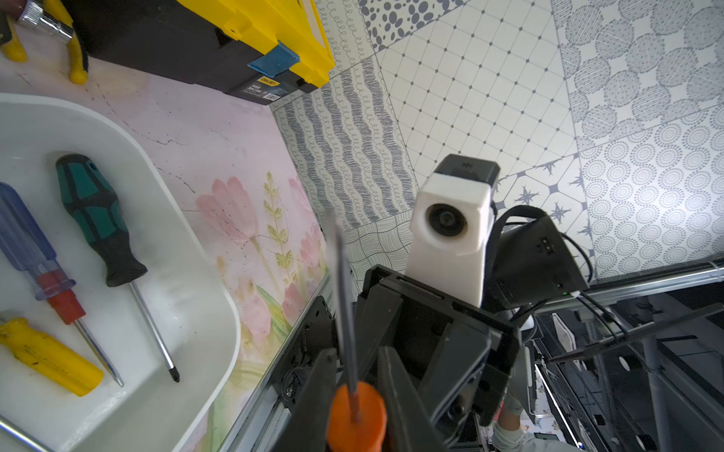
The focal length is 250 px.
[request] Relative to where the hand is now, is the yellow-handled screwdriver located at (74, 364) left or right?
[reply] left
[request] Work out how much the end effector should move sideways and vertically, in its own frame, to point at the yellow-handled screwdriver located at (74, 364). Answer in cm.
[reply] 20.3 left / 8.1 down
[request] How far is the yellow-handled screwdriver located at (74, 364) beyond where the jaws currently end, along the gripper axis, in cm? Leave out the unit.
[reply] 5.6
